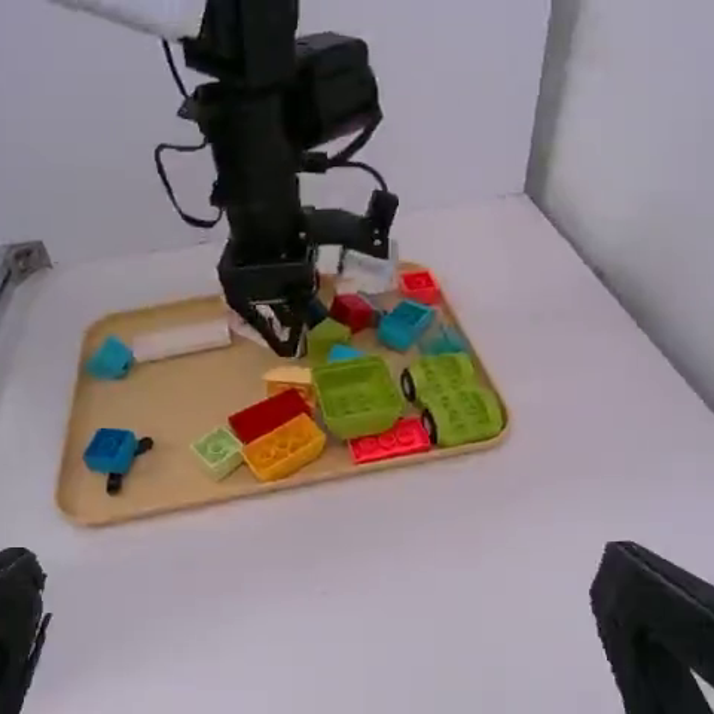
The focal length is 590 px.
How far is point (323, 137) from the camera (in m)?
0.412
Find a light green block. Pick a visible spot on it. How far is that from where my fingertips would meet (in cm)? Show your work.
Where the fingertips would meet: at (321, 578), depth: about 9.5 cm
Light green block: at (217, 449), depth: about 47.4 cm
Ahead = object depth - fingertip depth = 47.4 - 9.5 = 37.9 cm
Right of the fingertips: about -8.1 cm
Down from the fingertips: about 3.5 cm
Total distance = sqrt(ahead^2 + right^2 + down^2) = sqrt(37.9^2 + (-8.1)^2 + 3.5^2) = 38.9 cm
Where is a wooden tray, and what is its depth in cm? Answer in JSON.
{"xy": [171, 400], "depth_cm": 54.5}
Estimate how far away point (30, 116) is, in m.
0.628
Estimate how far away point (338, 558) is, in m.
0.420
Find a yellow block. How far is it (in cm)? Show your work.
Pixel: (277, 454)
Opposite edges: (252, 469), (320, 429)
Apparent size = sqrt((320 - 252)^2 + (469 - 429)^2) = 79 px
Real size: about 6.3 cm
Depth = focal length * real size / apparent size = 590 * 6.3 / 79 = 47.1 cm
